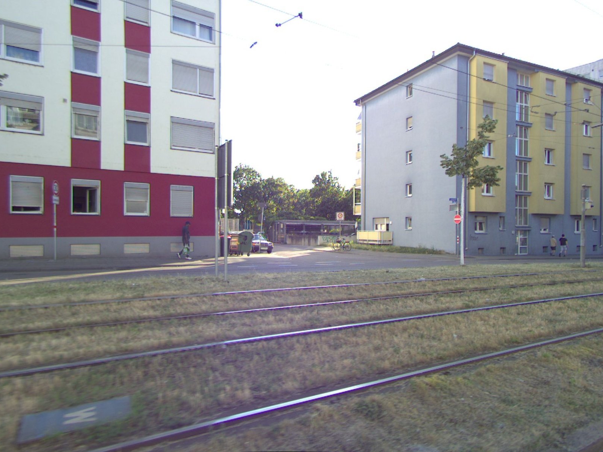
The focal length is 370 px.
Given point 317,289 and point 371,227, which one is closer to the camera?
point 317,289

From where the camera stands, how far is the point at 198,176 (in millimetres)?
18843

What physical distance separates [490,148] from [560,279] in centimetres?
2158

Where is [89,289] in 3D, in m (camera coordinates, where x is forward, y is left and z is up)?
(6.76, 3.95, -1.14)

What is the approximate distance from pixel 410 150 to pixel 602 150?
67.0ft

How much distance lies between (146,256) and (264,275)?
360 inches

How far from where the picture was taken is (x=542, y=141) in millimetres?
31726

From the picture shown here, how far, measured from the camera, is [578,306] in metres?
6.59

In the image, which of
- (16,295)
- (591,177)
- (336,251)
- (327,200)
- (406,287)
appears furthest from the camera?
(327,200)

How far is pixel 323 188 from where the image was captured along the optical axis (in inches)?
2485

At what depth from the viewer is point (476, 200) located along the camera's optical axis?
28.4 m

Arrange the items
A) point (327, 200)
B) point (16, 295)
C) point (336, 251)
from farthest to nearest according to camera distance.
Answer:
point (327, 200) → point (336, 251) → point (16, 295)

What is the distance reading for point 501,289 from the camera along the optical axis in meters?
8.24

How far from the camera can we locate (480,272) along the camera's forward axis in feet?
37.8

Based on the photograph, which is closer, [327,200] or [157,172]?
[157,172]

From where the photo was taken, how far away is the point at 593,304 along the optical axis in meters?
6.76

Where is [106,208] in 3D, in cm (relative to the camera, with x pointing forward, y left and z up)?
(1657, 887, 79)

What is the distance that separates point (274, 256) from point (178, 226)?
5.10 m

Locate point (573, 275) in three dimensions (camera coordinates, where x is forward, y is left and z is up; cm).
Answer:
(1172, -834, -146)

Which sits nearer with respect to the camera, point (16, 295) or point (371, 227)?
point (16, 295)

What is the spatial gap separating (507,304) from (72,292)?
24.8 ft

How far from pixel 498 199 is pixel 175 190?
24235 mm

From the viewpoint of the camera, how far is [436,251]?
2747cm
